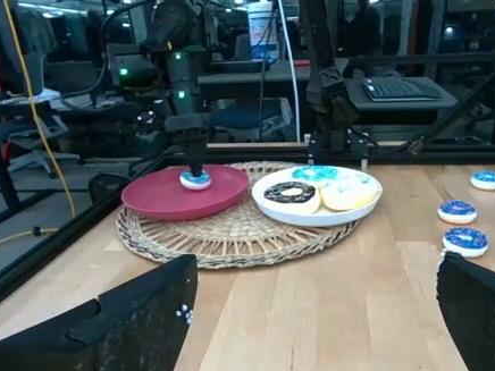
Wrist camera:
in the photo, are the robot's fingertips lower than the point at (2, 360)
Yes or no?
No
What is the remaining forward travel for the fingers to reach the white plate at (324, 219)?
About 35.0 centimeters
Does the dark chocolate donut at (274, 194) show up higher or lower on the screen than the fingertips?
Higher
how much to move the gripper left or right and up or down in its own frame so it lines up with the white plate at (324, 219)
Right 3.8 centimeters / down 12.2 centimeters
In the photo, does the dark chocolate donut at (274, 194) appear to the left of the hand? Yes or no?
Yes
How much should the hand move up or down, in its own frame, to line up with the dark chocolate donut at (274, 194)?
Down 10.6 centimeters
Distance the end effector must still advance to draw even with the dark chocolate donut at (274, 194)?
About 40.6 centimeters
